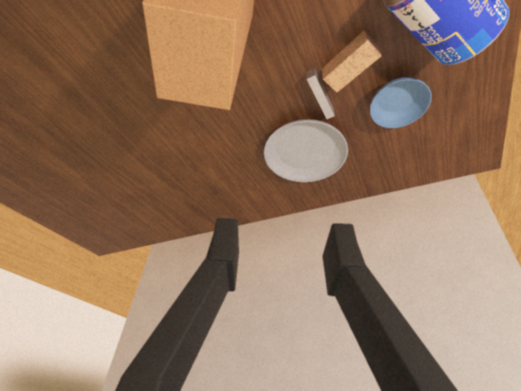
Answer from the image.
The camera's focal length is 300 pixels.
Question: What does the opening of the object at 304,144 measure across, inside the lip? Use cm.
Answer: roughly 14.2 centimetres

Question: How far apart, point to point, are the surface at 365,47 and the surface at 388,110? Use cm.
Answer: roughly 12.6 centimetres

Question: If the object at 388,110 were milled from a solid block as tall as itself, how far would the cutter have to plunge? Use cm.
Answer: roughly 2.1 centimetres

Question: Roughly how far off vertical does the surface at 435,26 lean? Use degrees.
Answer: roughly 65 deg

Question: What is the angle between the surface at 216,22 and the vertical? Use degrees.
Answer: roughly 89 deg

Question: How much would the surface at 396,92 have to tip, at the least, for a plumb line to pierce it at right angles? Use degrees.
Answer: roughly 0 deg

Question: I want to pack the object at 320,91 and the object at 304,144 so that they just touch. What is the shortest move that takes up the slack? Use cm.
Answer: roughly 0.9 centimetres

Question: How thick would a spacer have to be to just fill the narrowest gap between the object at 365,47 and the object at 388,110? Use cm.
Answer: roughly 4.2 centimetres

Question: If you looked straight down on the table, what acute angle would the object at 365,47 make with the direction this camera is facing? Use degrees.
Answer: roughly 36 deg

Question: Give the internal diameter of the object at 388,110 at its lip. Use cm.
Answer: roughly 7.8 centimetres

